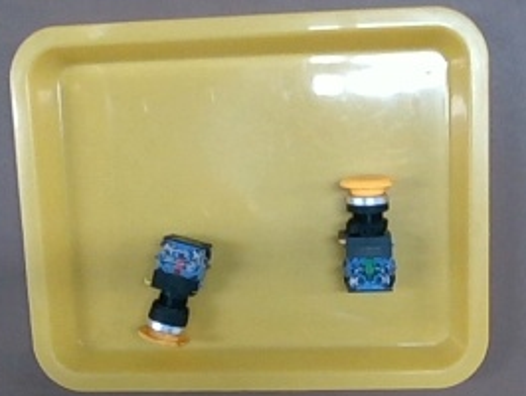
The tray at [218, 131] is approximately 33.0 cm in width.
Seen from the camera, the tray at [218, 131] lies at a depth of 55.8 cm.
